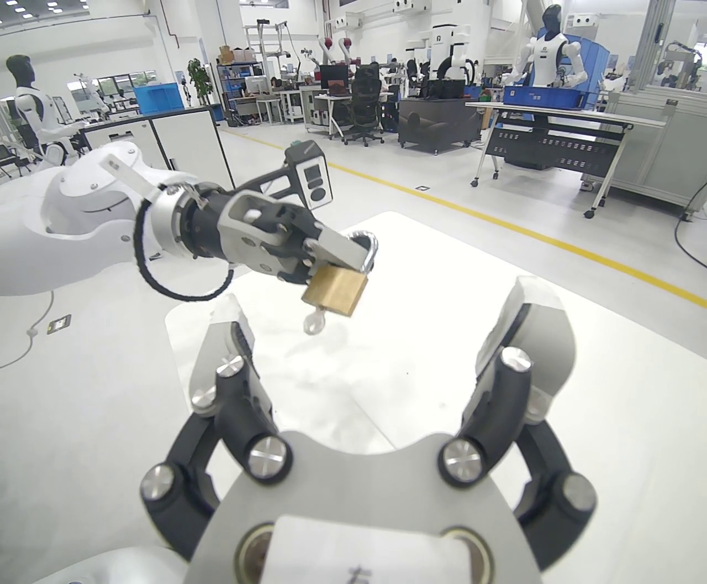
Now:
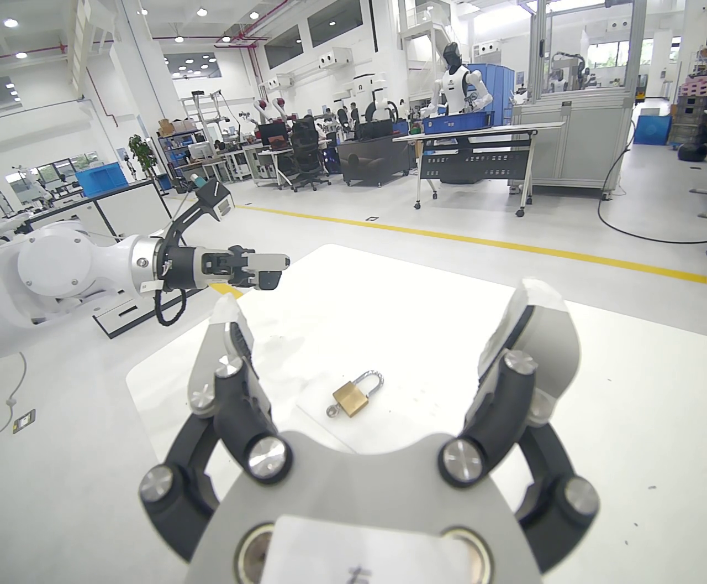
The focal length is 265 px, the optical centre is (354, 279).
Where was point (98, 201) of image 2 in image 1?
[153, 120]
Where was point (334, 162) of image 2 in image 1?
[391, 118]
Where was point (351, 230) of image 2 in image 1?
[397, 197]
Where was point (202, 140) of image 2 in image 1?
[260, 74]
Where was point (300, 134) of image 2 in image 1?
[362, 82]
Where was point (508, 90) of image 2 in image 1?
[599, 73]
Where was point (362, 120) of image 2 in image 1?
[433, 76]
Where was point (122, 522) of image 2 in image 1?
[137, 436]
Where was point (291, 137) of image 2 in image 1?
[352, 84]
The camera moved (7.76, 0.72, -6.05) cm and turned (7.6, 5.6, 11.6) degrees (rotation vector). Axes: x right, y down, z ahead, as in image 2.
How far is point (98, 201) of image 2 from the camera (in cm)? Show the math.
Same point in image 1: (153, 120)
Lens distortion: too large to triangulate
Estimated depth ≈ 202.5 cm
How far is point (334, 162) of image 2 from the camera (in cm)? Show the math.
Same point in image 1: (391, 118)
Lens distortion: small
With the camera's turn undone = (391, 118) rotated by (-7.6, -5.6, -11.6) degrees = (336, 162)
Disparity in x = 336 − 334 = 2 px, too small to triangulate
Estimated depth ≈ 590.4 cm
